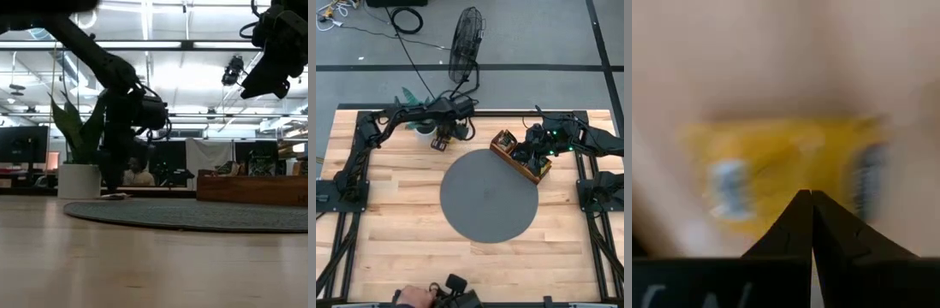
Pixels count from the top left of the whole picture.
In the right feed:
3D distance between the yellow tea packet near (766,175) and pixel (642,73) (centimetres): 6.4
point-to-point distance pixel (758,80)–pixel (649,256) (centimetres): 12.6
measured depth of the yellow tea packet near (766,175) (centimetres): 11.1
3D distance between pixel (797,139) and pixel (798,110) (centimetres): 1.2
measured depth of pixel (758,80) (centimetres): 10.4
